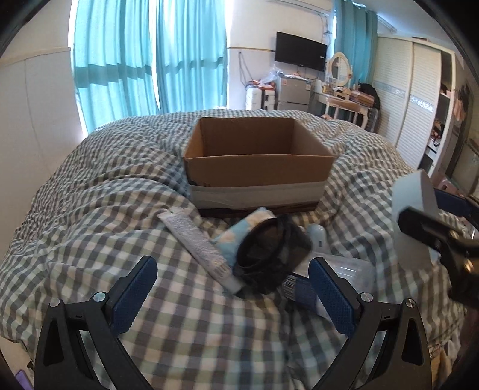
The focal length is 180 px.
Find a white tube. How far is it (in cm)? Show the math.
Pixel: (199, 244)
Opposite edges: (193, 258), (211, 241)
Apparent span = √((211 - 193)² + (258 - 241)²) = 25 px
Actual span ≈ 2.6 cm
Depth = focal length · actual span / apparent span = 180 · 2.6 / 25 = 18.7 cm
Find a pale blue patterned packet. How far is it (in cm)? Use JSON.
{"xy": [236, 232], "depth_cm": 20.0}
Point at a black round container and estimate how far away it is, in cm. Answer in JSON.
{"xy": [269, 258], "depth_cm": 15.1}
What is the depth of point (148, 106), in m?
1.67
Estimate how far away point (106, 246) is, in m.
0.14
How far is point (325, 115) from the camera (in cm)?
165.7
